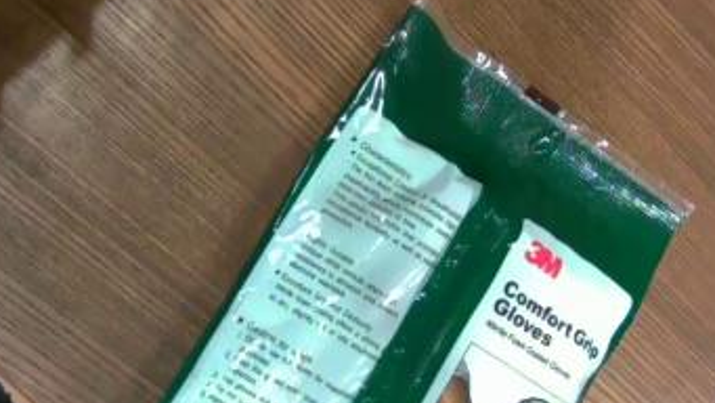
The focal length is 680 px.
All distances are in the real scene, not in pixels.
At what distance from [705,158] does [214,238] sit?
7.64 inches

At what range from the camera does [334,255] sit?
0.220 m

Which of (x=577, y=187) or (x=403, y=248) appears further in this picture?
(x=577, y=187)

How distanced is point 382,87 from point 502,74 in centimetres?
4.8

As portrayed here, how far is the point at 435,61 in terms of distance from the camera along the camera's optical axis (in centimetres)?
23.8

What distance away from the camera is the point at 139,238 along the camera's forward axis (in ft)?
0.724

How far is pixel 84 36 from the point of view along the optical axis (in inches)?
8.50

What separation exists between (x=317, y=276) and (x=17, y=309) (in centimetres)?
9.3

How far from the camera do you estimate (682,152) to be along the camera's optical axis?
0.875 ft

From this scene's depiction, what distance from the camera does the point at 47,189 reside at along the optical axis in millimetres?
214

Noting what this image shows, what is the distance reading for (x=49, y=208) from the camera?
215 mm

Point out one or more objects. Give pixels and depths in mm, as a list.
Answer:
- green pack [437,324]: 227 mm

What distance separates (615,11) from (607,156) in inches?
2.24

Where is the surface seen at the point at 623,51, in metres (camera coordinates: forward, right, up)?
(0.260, 0.104, 0.058)

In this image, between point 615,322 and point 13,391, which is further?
point 615,322

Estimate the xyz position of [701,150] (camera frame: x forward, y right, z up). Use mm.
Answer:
(269, 139, 21)

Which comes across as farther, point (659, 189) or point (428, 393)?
point (659, 189)

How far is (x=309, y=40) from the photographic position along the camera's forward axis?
232 millimetres
